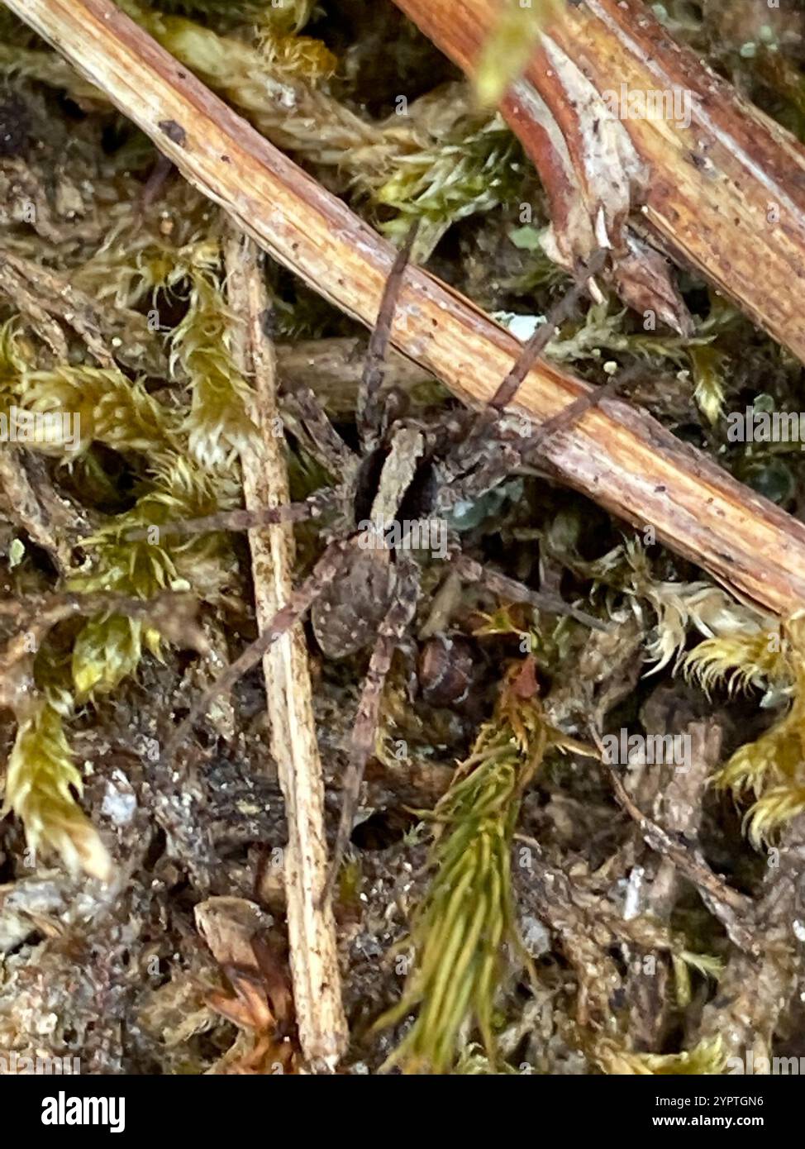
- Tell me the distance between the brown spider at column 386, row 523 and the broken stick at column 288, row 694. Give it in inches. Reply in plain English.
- The straight-line distance between the brown spider at column 386, row 523 and the broken stick at column 288, row 694 is 0.4 inches.
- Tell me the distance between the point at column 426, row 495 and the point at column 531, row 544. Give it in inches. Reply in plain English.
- The straight-line distance between the point at column 426, row 495 and the point at column 531, row 544 is 0.2 inches.
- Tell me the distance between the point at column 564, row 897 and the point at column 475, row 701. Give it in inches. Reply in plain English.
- The straight-line distance between the point at column 564, row 897 and the point at column 475, row 701 is 0.4 inches.
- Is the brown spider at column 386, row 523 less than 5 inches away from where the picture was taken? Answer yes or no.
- yes
